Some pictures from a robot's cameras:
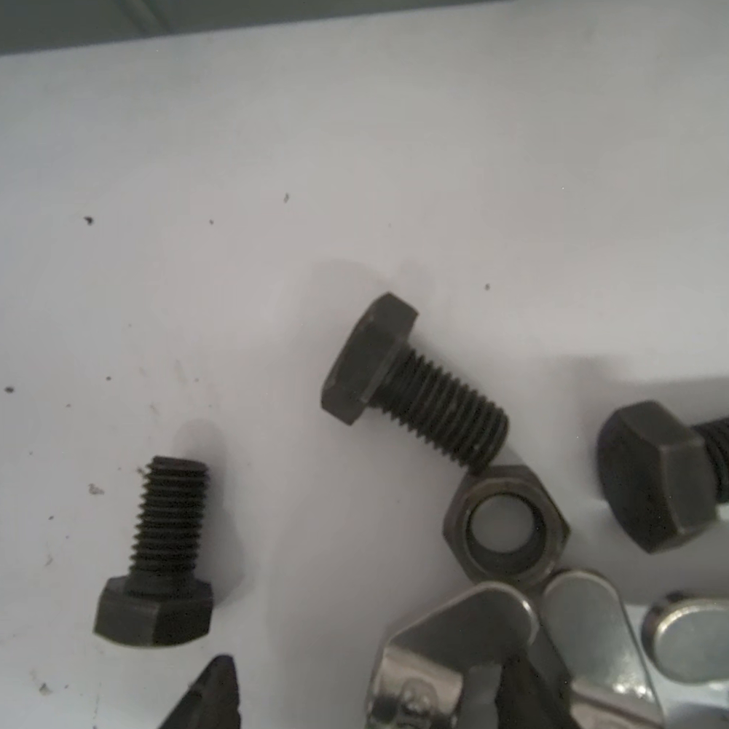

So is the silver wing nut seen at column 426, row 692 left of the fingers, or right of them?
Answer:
right
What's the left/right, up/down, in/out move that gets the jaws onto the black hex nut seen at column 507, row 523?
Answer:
2.9 cm to the right; 2.3 cm up; 1.7 cm forward
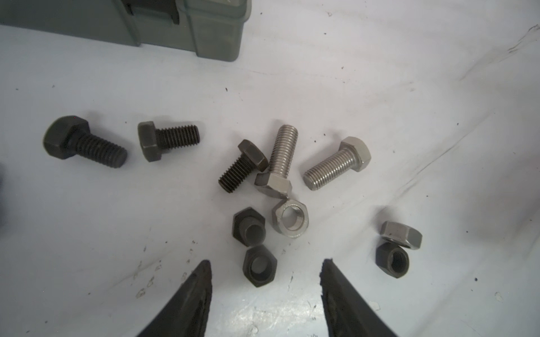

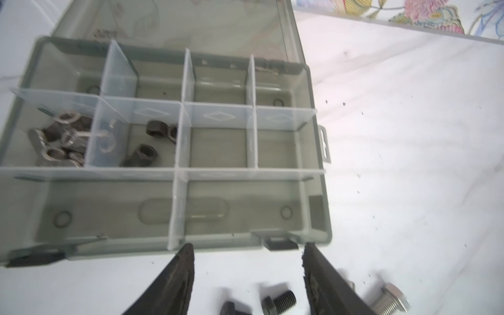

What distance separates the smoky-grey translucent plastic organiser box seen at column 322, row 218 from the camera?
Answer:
approximately 18.6 cm
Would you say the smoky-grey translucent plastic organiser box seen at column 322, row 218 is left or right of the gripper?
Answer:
right
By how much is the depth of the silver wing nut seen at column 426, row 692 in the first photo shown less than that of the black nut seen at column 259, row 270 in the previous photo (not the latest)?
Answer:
4.0 cm
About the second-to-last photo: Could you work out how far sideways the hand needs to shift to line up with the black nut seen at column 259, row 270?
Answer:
0.4 cm to the left
